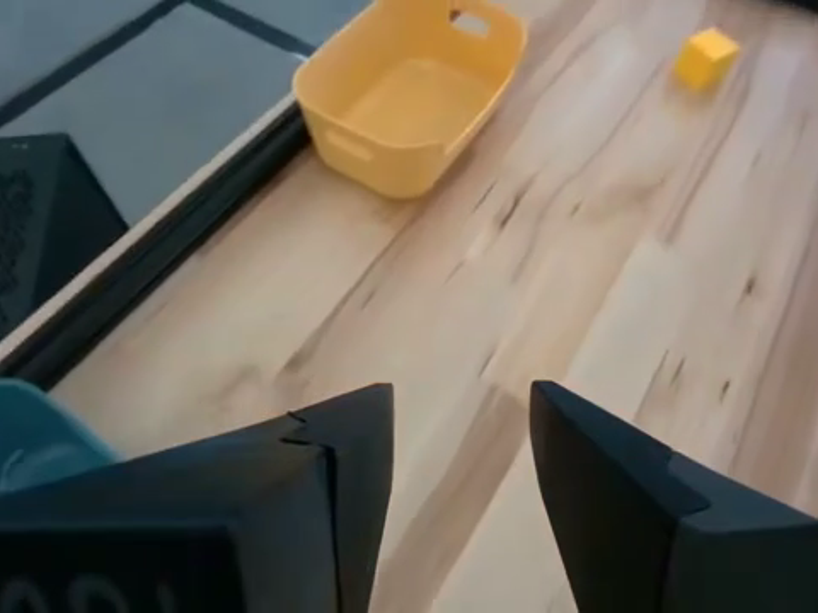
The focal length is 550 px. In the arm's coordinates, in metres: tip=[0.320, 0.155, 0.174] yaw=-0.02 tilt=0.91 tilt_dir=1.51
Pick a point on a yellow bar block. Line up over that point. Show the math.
Yellow bar block: at (706, 58)
Where the gripper would land: (415, 554)
Offset right in the image ≈ 0.220 m
Offset up in the image ≈ 0.339 m
Image right, in the arm's axes = (cos(yaw), sin(yaw)) = (cos(-0.02), sin(-0.02)) = (1.000, -0.020)
Image up, in the arm's axes = (-sin(yaw), cos(yaw)) = (0.020, 1.000)
Move = offset right · image right + offset up · image up = 0.220 · (1.000, -0.020) + 0.339 · (0.020, 1.000) = (0.227, 0.335) m
Target = tip + move = (0.320, 0.155) + (0.227, 0.335) = (0.547, 0.490) m
Distance to move = √(0.227² + 0.335²) = 0.405 m
Lined up before moving (within 0.02 m)? 0.405 ≥ 0.02, so no
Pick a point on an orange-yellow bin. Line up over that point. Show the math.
Orange-yellow bin: at (399, 85)
Where the gripper would land: (415, 554)
Offset right in the image ≈ -0.011 m
Offset up in the image ≈ 0.326 m
Image right, in the arm's axes = (cos(yaw), sin(yaw)) = (cos(-0.02), sin(-0.02)) = (1.000, -0.020)
Image up, in the arm's axes = (-sin(yaw), cos(yaw)) = (0.020, 1.000)
Move = offset right · image right + offset up · image up = -0.011 · (1.000, -0.020) + 0.326 · (0.020, 1.000) = (-0.004, 0.326) m
Target = tip + move = (0.320, 0.155) + (-0.004, 0.326) = (0.316, 0.481) m
Distance to move = √((-0.004)² + 0.326²) = 0.326 m
Lined up before moving (within 0.02 m)? 0.326 ≥ 0.02, so no
